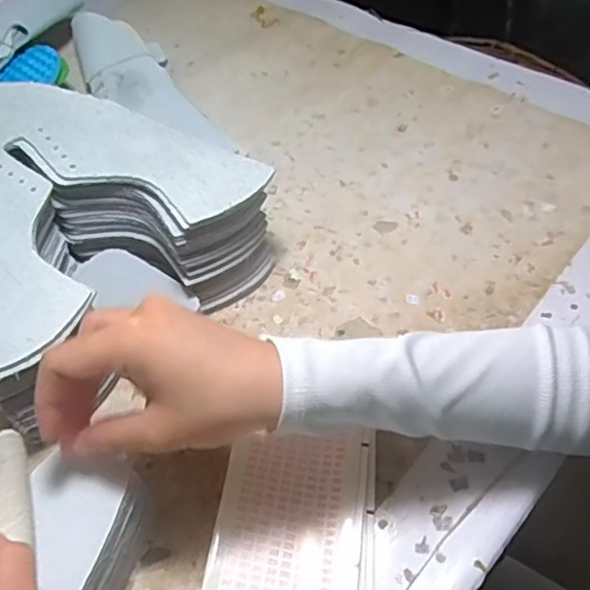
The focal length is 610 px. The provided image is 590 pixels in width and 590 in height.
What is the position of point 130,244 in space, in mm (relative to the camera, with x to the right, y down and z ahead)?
(-124, -38, 457)

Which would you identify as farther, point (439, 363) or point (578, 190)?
point (578, 190)

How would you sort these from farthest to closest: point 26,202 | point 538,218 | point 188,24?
point 188,24 → point 538,218 → point 26,202

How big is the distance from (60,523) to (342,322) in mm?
222

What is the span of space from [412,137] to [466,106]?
0.064m

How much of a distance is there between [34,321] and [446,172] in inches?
13.54

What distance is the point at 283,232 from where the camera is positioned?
1.610ft

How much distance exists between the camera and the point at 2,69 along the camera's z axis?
57.5 centimetres

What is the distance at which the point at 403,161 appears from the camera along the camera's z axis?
1.733ft

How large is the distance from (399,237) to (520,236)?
0.297 feet

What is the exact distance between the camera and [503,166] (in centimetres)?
51.4

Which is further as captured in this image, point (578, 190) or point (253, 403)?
point (578, 190)

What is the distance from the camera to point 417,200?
0.496 meters

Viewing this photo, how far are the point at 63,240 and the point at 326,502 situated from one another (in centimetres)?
26.8

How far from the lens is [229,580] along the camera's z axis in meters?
0.319

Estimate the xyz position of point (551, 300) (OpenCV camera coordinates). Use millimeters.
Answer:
(178, 4, 431)

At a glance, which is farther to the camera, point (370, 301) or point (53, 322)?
point (370, 301)

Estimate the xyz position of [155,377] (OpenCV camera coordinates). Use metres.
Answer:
(-0.062, 0.037, 0.271)

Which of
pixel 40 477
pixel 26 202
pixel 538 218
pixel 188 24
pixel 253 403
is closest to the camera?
pixel 253 403

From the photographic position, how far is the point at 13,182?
419mm

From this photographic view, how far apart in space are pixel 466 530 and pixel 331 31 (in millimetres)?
521

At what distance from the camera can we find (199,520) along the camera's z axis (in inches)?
14.05

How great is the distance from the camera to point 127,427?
0.283m
